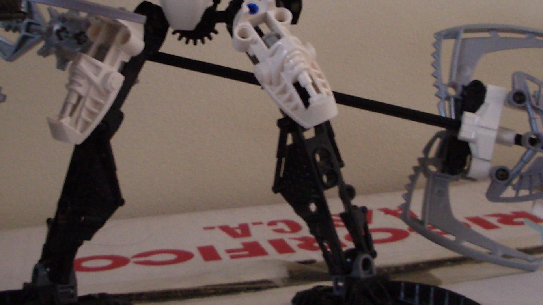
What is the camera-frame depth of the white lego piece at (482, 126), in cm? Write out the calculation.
Opposite edges: (488, 84), (468, 176)
Actual span across the view ≈ 3.5 cm
Apparent span = √((488 - 468)² + (176 - 84)²) = 94 px
Focal length ≈ 1020 px
Distance from the camera = focal length · actual span / apparent span = 1020 · 3.5 / 94 = 38.0 cm
